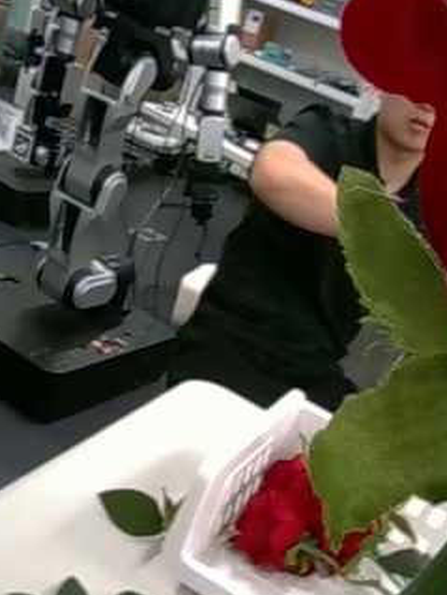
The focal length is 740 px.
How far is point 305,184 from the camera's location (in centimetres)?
138.1

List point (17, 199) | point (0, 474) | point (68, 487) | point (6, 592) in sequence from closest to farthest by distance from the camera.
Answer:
1. point (6, 592)
2. point (68, 487)
3. point (0, 474)
4. point (17, 199)

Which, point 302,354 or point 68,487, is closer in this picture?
point 68,487

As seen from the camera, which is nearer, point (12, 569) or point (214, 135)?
point (12, 569)

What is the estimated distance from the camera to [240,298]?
5.191ft

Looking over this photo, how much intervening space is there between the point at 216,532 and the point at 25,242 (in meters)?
3.054

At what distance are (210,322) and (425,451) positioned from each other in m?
1.491

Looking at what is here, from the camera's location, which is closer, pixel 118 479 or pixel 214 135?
pixel 118 479

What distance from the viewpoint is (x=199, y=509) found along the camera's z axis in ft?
2.067

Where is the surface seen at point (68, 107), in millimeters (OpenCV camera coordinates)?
(-487, -587, 2375)

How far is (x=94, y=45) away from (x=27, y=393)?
1.061m

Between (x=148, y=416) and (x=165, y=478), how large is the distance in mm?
127

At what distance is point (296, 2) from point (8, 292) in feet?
14.074

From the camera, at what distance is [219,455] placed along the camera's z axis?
0.659m

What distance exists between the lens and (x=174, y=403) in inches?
38.43

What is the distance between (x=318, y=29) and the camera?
5963 mm

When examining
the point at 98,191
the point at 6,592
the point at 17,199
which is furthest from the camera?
the point at 17,199

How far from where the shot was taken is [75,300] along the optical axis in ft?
7.936

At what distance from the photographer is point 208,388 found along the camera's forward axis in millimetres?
1056

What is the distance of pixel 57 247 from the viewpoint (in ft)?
7.948

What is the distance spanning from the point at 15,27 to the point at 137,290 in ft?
12.525

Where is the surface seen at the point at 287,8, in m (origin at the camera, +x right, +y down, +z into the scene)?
(0.478, -2.188, 5.981)

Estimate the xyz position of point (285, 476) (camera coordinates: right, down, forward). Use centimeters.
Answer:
(6.4, 18.6, 75.0)
